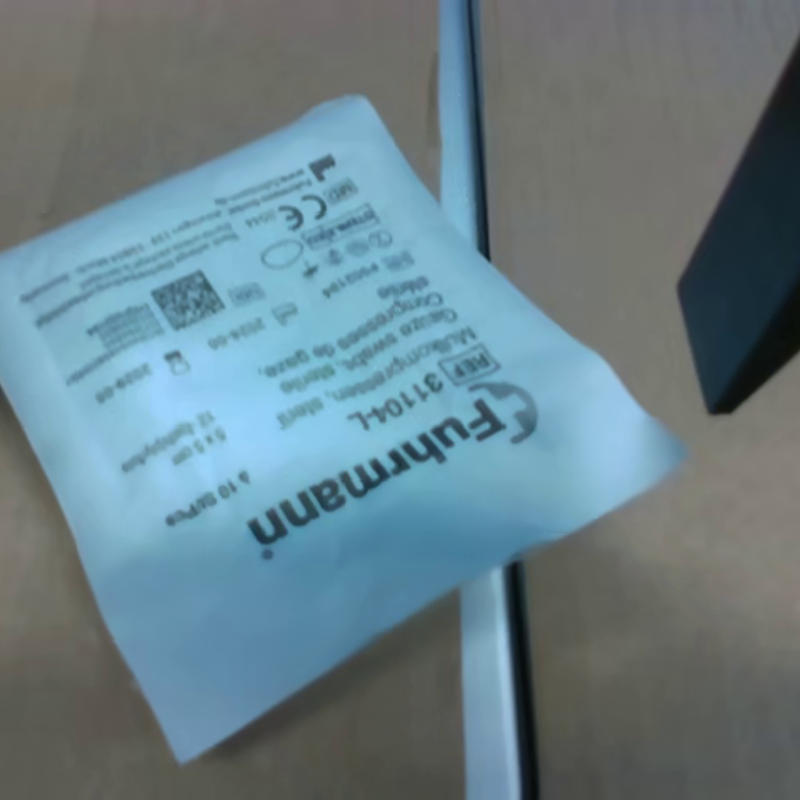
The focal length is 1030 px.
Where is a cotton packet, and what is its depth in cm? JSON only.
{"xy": [305, 425], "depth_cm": 13.5}
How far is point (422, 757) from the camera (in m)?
0.140
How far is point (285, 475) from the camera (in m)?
0.131
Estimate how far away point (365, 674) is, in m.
0.146
